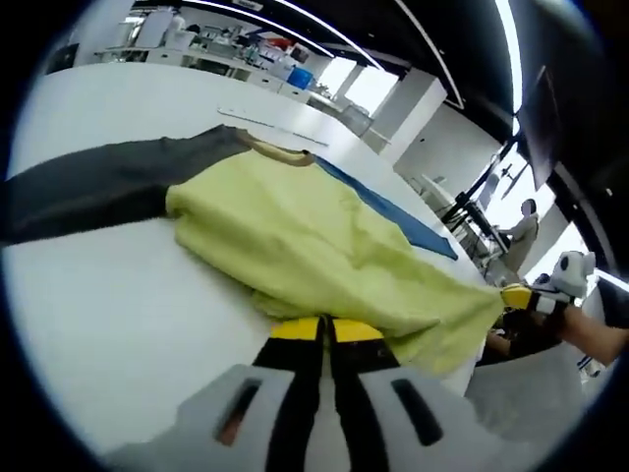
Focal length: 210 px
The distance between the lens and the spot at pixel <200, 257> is 12.7 centimeters.
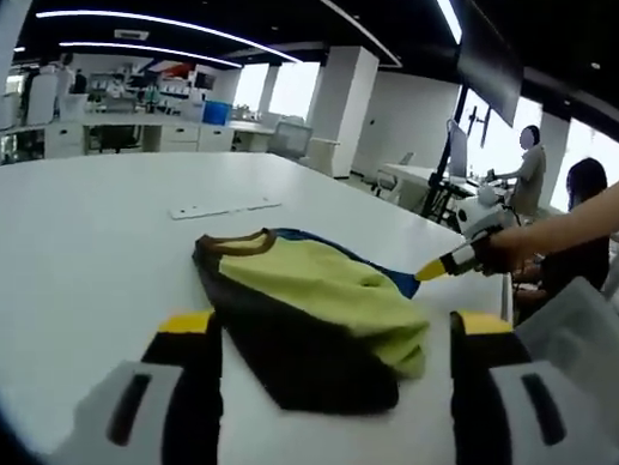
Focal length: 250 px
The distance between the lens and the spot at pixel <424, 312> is 35.6 centimeters.
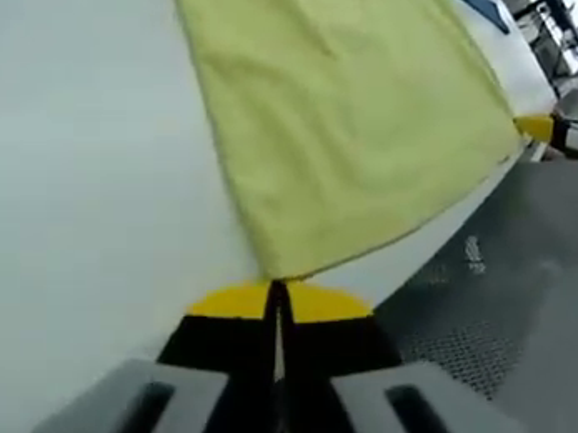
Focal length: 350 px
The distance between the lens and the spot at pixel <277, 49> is 16.0 centimeters.
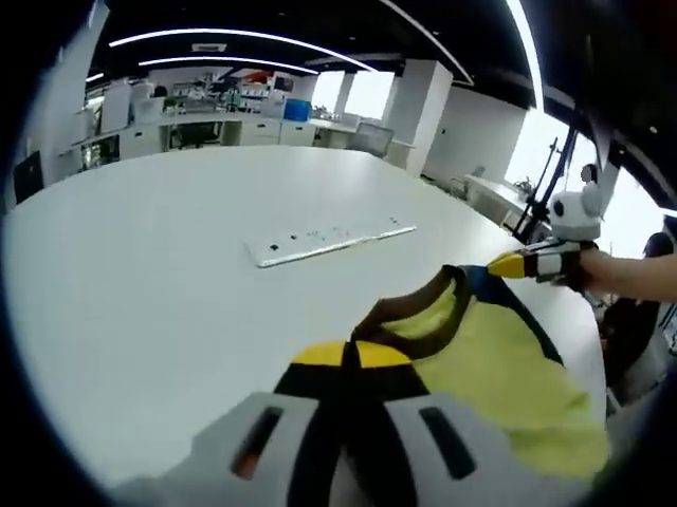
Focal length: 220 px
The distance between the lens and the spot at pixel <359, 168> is 69.0 centimeters.
